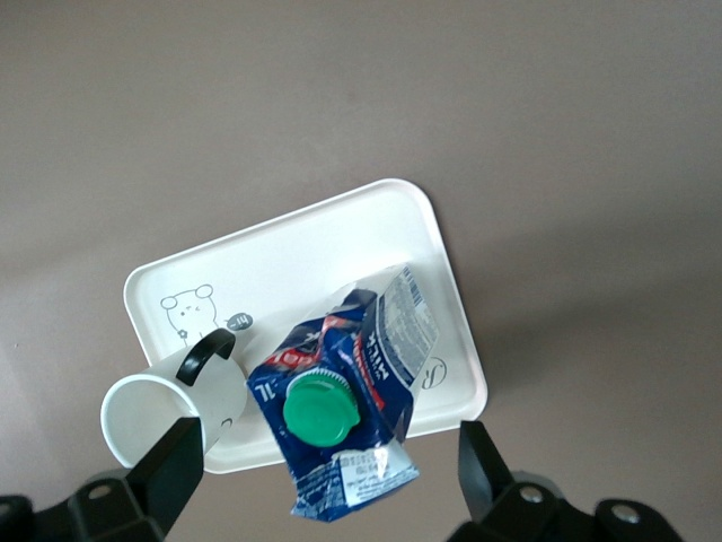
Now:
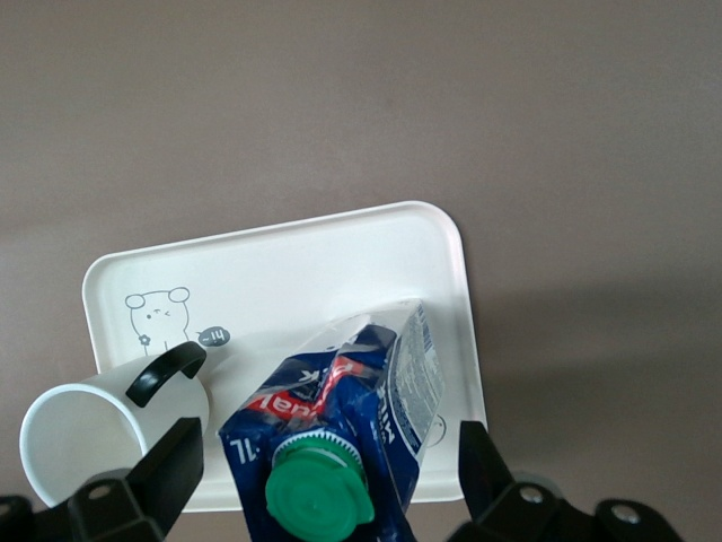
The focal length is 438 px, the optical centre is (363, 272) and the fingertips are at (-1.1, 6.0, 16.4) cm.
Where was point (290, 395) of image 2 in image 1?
[297, 351]
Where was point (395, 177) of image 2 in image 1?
[368, 161]
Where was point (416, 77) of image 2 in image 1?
[372, 69]
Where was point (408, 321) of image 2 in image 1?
[393, 282]
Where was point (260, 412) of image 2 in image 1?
[273, 364]
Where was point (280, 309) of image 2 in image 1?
[290, 290]
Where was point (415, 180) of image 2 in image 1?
[386, 160]
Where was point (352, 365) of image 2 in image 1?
[337, 320]
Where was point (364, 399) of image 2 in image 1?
[343, 341]
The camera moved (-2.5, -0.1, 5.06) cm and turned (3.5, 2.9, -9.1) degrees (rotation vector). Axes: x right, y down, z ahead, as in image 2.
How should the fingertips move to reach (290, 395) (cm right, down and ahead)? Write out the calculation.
In image 1: (297, 351)
Lens distortion: small
Corrected for the turn = (297, 351) rotated by (-3.5, -2.9, 9.1) degrees = (259, 366)
Parallax in x = 259 - 290 = -31 px
Pixels from centre = 259 - 363 = -104 px
Depth = (focal length × move right - pixels from centre × move ahead) / parallax = (438 × (-2.5) - (-104) × 5.06) / (-31) = (-1095 - (-526.24)) / (-31) = -568.76 / (-31) = 18.3 cm
Right of the camera = (x - centre x) × depth / focal length = (290 - 363) × 18.3 / 438 = -3.1 cm
Down from the camera = (y - centre y) × depth / focal length = (395 - 272) × 18.3 / 438 = 5.1 cm
Offset = (right, down, depth) - fingertips = (-3.1, 5.1, 18.3) - (-1.1, 6.0, 16.4) = (-2.0, -0.9, 1.9) cm
Is that point where the fingertips would close? no
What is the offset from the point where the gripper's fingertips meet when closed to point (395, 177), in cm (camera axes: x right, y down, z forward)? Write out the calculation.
In image 1: (368, 161)
Lens distortion: small
Corrected for the turn = (368, 161) rotated by (-3.5, -2.9, 9.1) degrees = (361, 189)
Parallax in x = 361 - 395 = -34 px
Pixels from centre = 361 - 363 = -2 px
Depth = (focal length × move right - pixels from centre × move ahead) / parallax = (438 × (-2.5) - (-2) × 5.06) / (-34) = (-1095 - (-10.12)) / (-34) = -1084.88 / (-34) = 31.9 cm
Right of the camera = (x - centre x) × depth / focal length = (395 - 363) × 31.9 / 438 = 2.3 cm
Down from the camera = (y - centre y) × depth / focal length = (177 - 272) × 31.9 / 438 = -6.9 cm
Offset = (right, down, depth) - fingertips = (2.3, -6.9, 31.9) - (-1.1, 6.0, 16.4) = (3.4, -12.9, 15.5) cm
Is that point where the fingertips would close? no
